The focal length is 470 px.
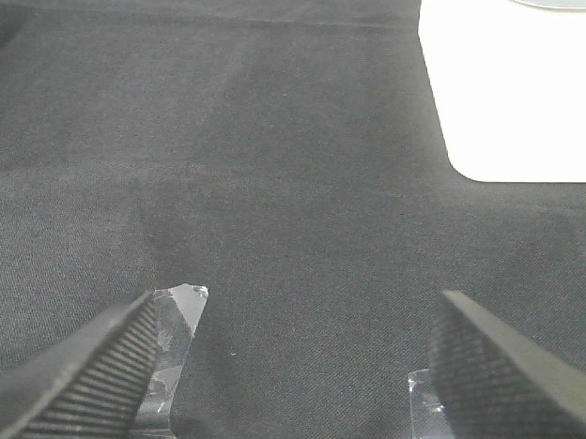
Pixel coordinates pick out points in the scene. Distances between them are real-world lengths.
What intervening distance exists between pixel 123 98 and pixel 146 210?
19.1 cm

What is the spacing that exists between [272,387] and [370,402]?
0.231 ft

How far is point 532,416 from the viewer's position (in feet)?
0.251

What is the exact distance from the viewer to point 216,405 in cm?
34.1

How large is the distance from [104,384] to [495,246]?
390mm

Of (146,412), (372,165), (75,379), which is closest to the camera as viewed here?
(75,379)

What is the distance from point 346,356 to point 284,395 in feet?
0.178

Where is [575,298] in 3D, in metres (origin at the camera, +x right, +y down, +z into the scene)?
(0.226, 0.063, 0.382)

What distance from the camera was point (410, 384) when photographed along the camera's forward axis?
1.135ft

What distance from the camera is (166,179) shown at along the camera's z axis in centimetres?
48.4

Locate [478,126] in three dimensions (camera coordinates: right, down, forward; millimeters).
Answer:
(163, -82, 413)

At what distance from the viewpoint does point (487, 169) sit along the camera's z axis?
0.450 metres

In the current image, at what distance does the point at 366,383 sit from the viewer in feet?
1.141

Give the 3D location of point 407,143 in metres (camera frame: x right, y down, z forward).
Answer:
(0.123, -0.083, 0.505)

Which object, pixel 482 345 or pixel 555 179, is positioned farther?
pixel 555 179

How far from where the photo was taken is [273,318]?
38.2 cm

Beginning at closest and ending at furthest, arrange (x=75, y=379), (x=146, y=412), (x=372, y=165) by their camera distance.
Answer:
(x=75, y=379), (x=146, y=412), (x=372, y=165)

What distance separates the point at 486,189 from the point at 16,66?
0.609 metres

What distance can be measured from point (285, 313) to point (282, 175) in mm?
156

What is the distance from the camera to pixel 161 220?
1.473ft

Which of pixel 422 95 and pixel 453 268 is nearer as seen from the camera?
pixel 453 268

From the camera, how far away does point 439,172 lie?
18.75 inches

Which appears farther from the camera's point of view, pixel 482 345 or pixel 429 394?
pixel 429 394
